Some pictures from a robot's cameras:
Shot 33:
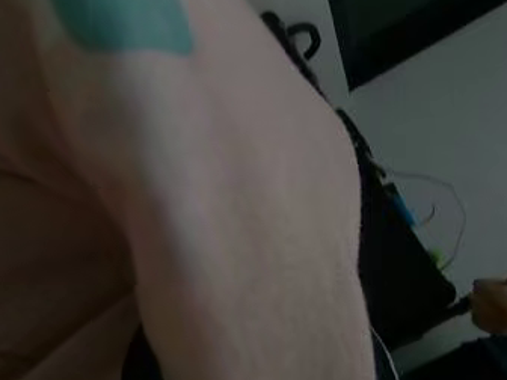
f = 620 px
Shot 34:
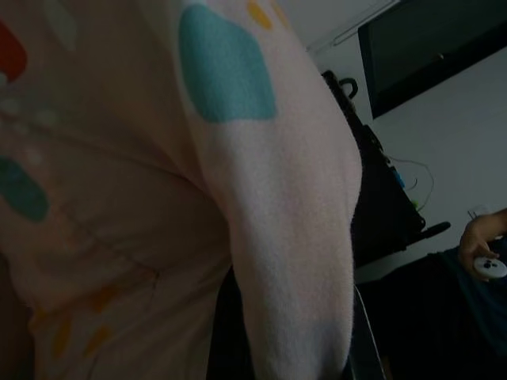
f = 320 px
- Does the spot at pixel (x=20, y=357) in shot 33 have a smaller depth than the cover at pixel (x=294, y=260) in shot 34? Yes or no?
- no
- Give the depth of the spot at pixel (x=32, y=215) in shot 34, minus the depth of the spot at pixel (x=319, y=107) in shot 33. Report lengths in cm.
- 3cm
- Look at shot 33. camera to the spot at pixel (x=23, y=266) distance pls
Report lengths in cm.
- 10cm
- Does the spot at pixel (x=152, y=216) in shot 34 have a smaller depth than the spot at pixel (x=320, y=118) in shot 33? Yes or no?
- no
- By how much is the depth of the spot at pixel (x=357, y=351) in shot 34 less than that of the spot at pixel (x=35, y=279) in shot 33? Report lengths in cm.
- 4cm
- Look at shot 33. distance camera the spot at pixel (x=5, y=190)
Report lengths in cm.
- 9cm
